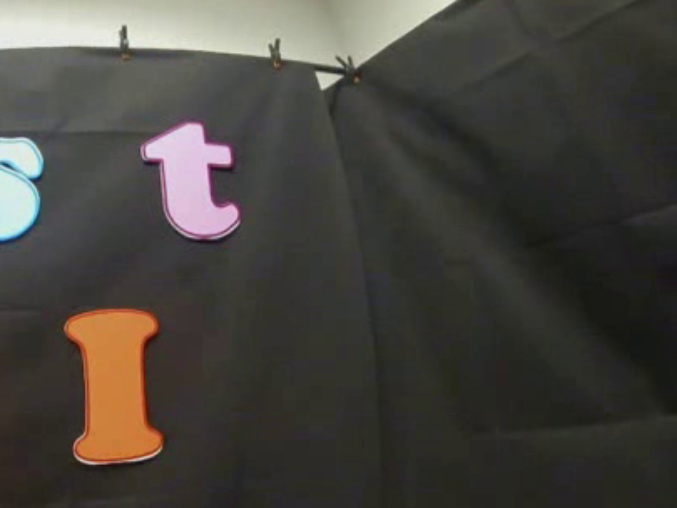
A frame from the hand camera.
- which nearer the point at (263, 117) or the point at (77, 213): the point at (77, 213)
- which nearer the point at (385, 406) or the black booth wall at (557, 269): the black booth wall at (557, 269)
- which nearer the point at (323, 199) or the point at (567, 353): the point at (567, 353)
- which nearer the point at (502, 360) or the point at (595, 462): the point at (595, 462)
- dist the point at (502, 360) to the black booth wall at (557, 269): 0.21 m
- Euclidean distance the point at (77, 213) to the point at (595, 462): 1.06 m
